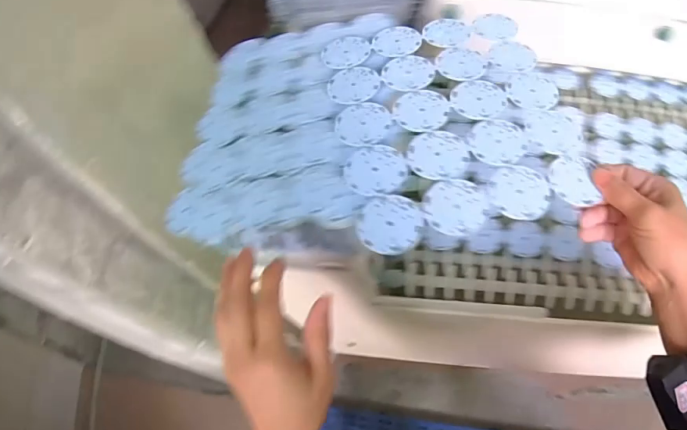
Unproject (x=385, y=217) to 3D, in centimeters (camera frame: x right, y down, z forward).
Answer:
(3.1, 0.2, 35.4)

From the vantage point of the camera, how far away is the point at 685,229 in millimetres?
294

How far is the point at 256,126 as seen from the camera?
0.46 m

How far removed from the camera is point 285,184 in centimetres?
41.2

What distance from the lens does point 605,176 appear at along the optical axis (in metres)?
0.33

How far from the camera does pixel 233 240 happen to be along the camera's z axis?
0.49m

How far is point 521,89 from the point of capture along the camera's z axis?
0.40 metres

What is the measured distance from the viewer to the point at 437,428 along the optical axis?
1345 millimetres

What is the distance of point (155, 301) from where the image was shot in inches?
30.58

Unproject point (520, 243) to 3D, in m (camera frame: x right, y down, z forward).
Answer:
(0.211, 0.032, 0.549)

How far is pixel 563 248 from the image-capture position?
0.53m
